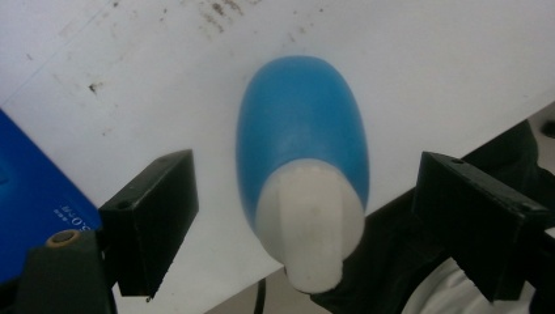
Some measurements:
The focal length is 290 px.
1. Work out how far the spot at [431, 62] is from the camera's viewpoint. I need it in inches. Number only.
9.7
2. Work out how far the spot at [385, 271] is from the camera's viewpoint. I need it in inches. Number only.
15.7
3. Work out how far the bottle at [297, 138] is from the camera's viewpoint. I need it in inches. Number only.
3.8
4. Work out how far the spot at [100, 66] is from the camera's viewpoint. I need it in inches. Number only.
9.9
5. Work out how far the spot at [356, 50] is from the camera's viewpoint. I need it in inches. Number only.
9.6
